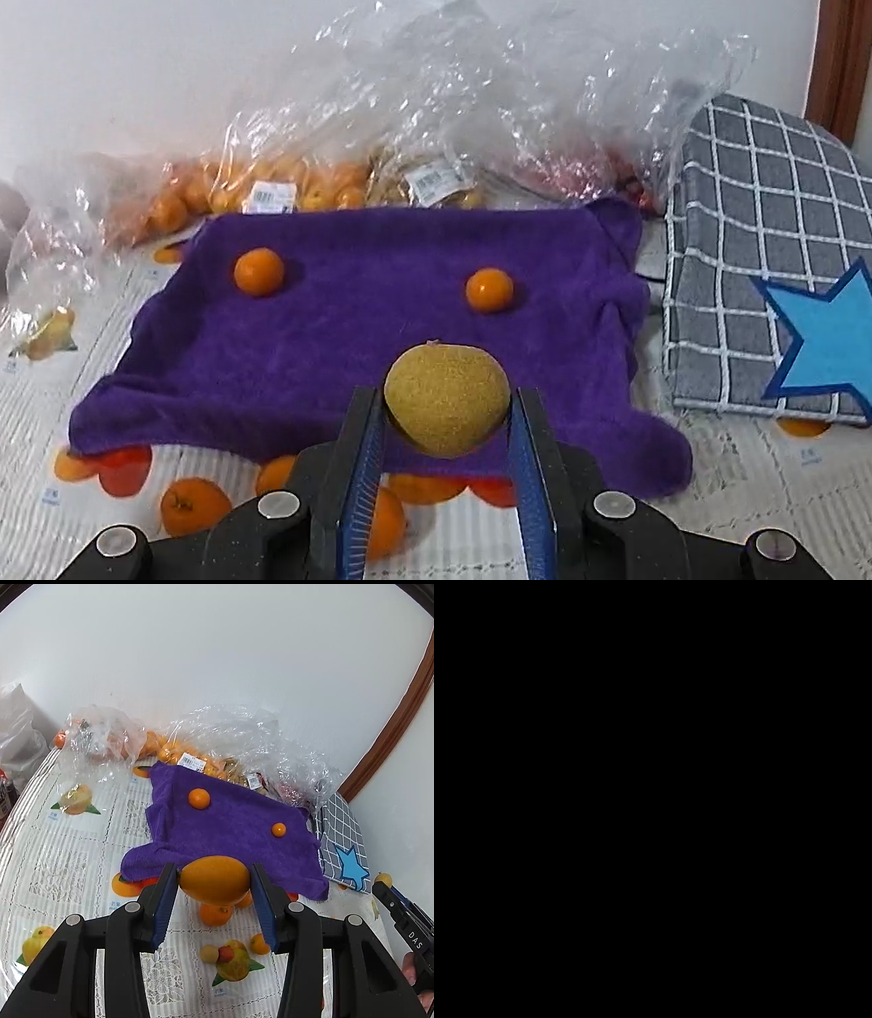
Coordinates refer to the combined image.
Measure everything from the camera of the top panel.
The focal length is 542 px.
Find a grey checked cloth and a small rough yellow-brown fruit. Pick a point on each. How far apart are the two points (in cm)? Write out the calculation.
Grey checked cloth: pixel (787, 231), depth: about 37.8 cm
Small rough yellow-brown fruit: pixel (447, 410), depth: about 11.1 cm
Difference across the image: about 28.4 cm
Depth difference = 37.8 - 11.1 = 26.7 cm
Straight-line distance = sqrt(difference across the image^2 + depth difference^2) = sqrt(28.4^2 + 26.7^2) = 39.0 cm
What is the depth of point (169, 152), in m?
0.590
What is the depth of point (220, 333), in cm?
39.0
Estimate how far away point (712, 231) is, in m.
0.377
